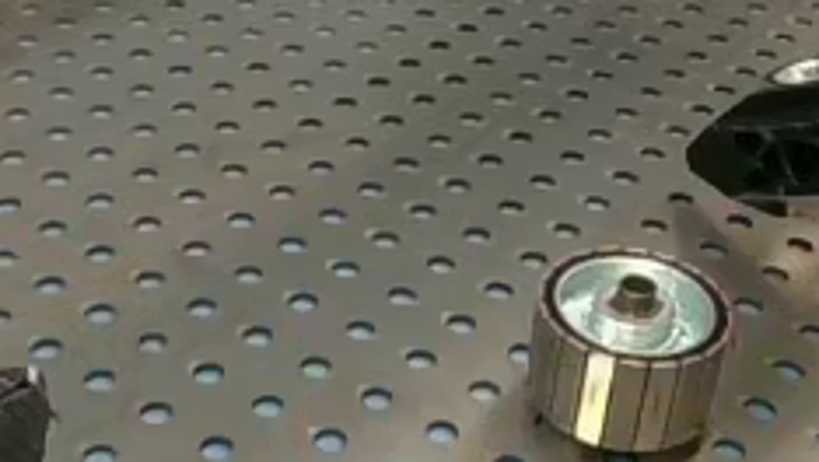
**Question:** What's the actual width across the metal roller?
**Answer:** 0.033 m.

